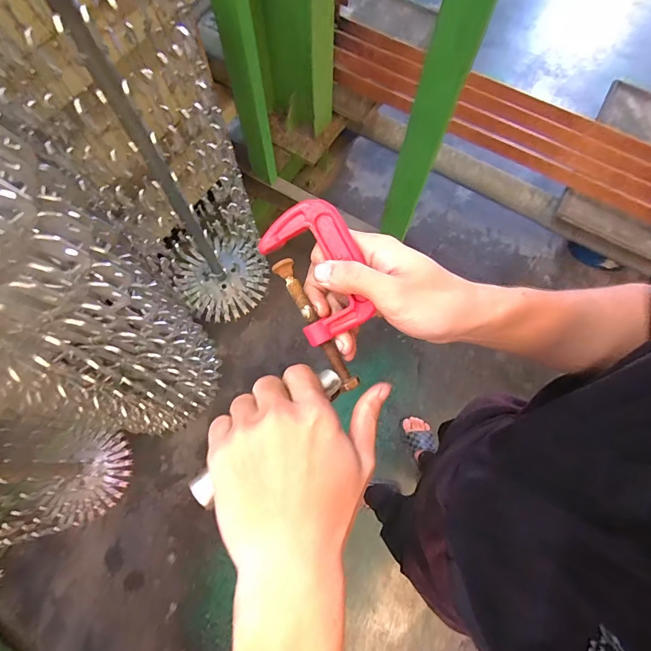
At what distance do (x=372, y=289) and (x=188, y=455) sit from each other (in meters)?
1.35

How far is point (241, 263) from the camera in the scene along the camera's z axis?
71.1 cm

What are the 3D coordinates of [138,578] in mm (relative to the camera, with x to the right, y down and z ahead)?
(-653, 886, 1304)

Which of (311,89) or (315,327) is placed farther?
(311,89)

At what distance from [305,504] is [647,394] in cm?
21.1

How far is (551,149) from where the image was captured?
4.402 ft

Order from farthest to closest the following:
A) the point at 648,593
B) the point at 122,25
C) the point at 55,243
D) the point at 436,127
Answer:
1. the point at 436,127
2. the point at 122,25
3. the point at 55,243
4. the point at 648,593

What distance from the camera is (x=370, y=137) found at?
164.5cm

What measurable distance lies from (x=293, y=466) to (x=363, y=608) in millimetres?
1333

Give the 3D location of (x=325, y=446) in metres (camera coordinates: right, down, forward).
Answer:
(0.000, 0.070, 0.215)

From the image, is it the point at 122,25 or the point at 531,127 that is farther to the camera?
the point at 531,127

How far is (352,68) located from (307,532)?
1.70 m

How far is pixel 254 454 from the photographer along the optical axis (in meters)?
0.20

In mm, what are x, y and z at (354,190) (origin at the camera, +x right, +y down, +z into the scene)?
(134, -630, 1734)

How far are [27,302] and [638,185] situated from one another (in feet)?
5.71

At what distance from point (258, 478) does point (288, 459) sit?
0.02 m

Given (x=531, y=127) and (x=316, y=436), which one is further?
(x=531, y=127)

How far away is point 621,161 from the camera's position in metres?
1.32

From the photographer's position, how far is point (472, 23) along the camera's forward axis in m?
0.51

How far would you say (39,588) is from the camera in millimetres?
1168

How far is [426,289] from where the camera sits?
0.772 feet

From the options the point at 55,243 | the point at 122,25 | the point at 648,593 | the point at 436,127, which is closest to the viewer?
the point at 648,593

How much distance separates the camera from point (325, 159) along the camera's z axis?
1635mm
